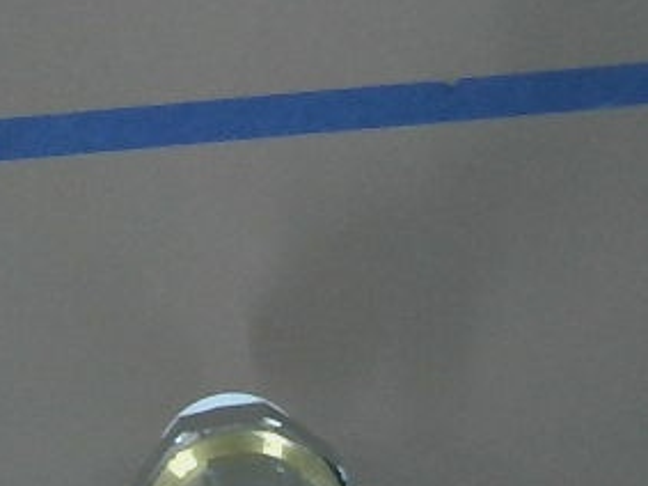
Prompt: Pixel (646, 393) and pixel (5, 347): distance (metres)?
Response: 0.172

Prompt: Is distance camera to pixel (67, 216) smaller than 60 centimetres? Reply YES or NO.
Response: YES

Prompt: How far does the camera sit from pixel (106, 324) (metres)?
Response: 0.280

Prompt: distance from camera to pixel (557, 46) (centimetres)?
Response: 28.6

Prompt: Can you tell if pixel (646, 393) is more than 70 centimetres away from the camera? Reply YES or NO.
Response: NO

